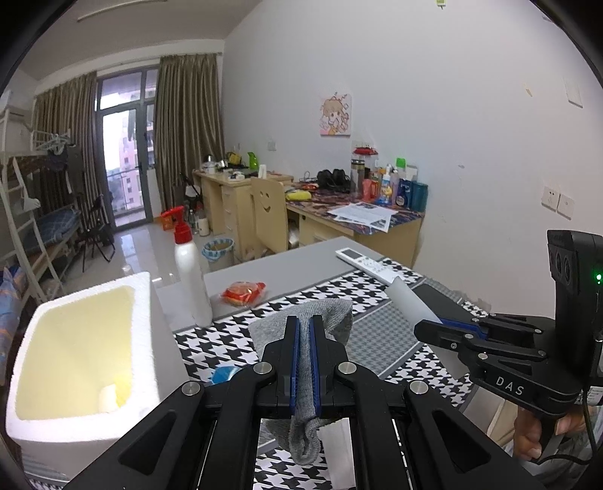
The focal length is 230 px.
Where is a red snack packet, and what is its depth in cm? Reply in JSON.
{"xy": [243, 292], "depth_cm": 41.9}
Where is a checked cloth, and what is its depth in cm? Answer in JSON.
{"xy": [226, 339], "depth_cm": 34.3}
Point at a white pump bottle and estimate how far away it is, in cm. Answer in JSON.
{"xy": [192, 279], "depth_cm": 31.8}
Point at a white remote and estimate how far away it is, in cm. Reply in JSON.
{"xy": [368, 264], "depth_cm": 53.1}
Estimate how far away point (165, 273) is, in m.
1.902
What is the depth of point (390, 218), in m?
0.914
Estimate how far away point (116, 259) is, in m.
2.115
